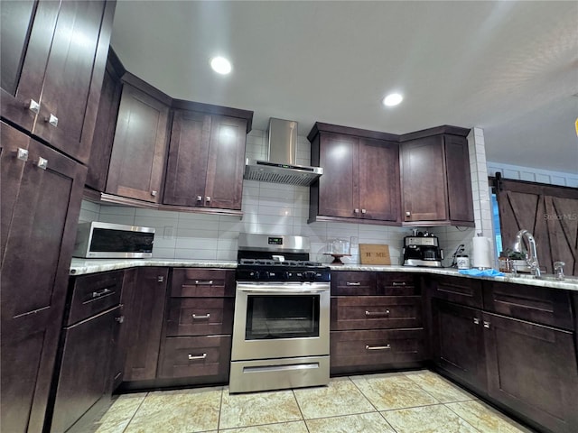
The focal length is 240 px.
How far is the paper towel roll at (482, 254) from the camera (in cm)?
200.8
